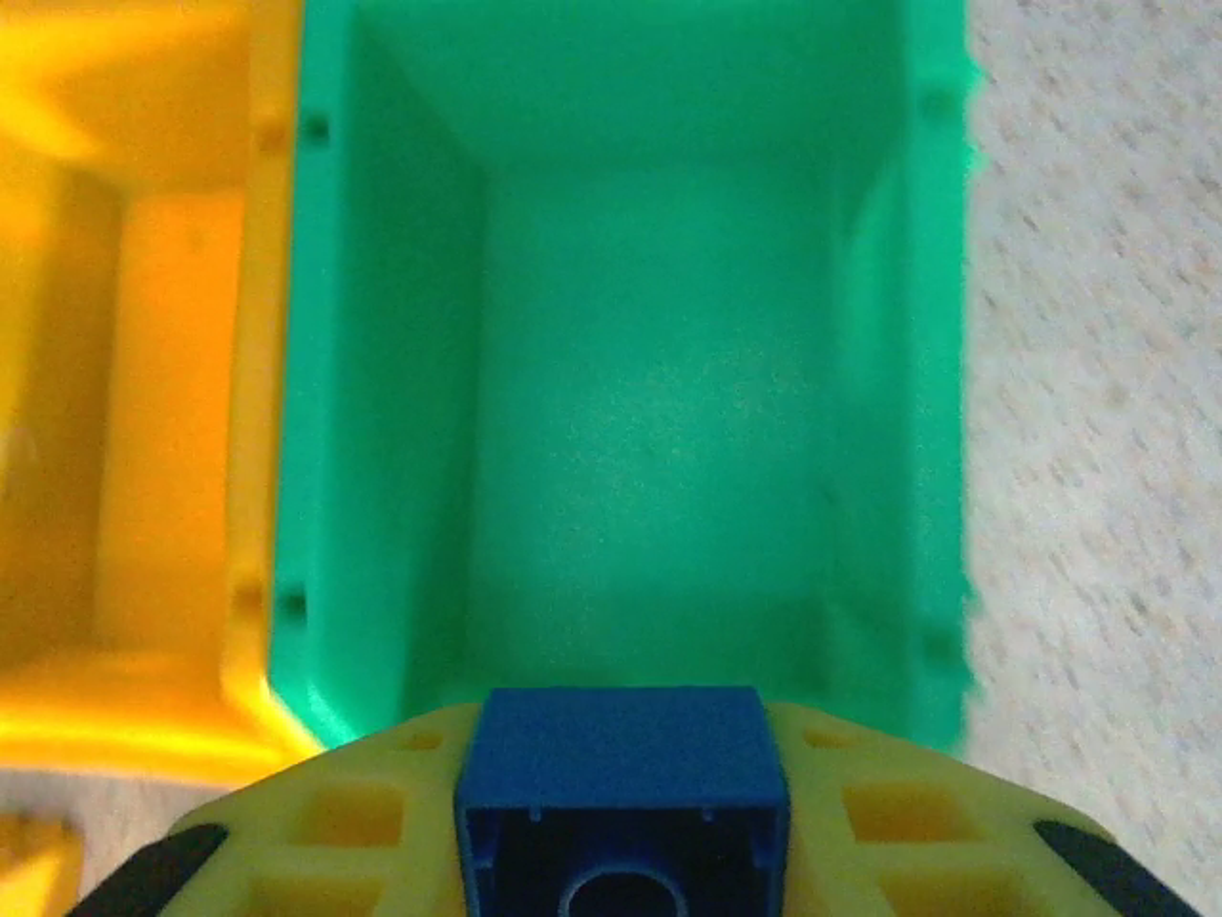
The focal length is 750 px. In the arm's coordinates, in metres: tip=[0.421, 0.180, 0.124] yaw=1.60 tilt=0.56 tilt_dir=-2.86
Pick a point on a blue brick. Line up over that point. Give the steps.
Blue brick: at (625, 788)
Spot straight below the gripper: (624, 743)
Error right in the picture ≈ 0.004 m
Error up in the picture ≈ 0.004 m
Picture right, in the arm's axes = (cos(yaw), sin(yaw)) = (cos(1.60), sin(1.60)) = (-0.029, 1.000)
Picture up, in the arm's axes = (-sin(yaw), cos(yaw)) = (-1.000, -0.029)
Move = error right × picture right + error up × picture up = 0.004 × (-0.029, 1.000) + 0.004 × (-1.000, -0.029) = (-0.004, 0.004) m
Target = tip + move = (0.421, 0.180) + (-0.004, 0.004) = (0.417, 0.184) m
Length of the move = √((-0.004)² + 0.004²) = 0.006 m
Lined up to begin with (within 0.02 m)? 0.006 < 0.02, so yes
